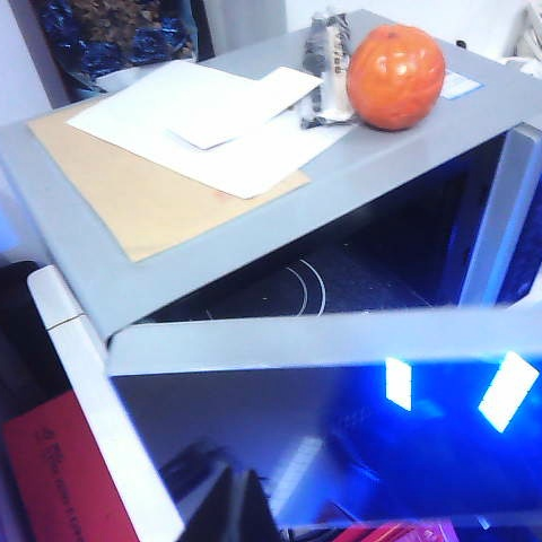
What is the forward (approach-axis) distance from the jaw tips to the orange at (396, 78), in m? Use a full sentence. Along the gripper's pointing direction, the orange at (396, 78) lies ahead of the fingertips by 0.352 m.
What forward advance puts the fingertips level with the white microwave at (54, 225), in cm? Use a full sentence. The remaining forward travel before the fingers are even with the white microwave at (54, 225) is 26.6 cm.
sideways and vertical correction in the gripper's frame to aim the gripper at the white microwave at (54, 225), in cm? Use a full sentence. The gripper should go 15.8 cm to the left and 6.7 cm down.
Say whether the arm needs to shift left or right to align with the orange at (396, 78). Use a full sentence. Horizontally, the orange at (396, 78) is offset from the gripper to the right.
